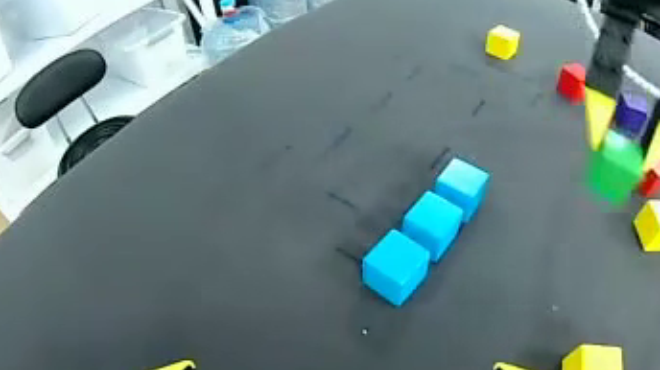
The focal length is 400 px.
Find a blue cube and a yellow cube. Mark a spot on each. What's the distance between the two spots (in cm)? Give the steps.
Blue cube: at (394, 265), depth ≈ 23.9 cm
Yellow cube: at (659, 223), depth ≈ 24.4 cm
Gap in the image plane ≈ 21.7 cm
Depth gap = 24.4 − 23.9 = 0.5 cm
Total distance = √(gap in the image plane² + depth gap²) = √(21.7² + 0.5²) = 21.7 cm
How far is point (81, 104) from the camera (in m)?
1.377
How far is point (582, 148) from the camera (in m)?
0.338
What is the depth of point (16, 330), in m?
0.242
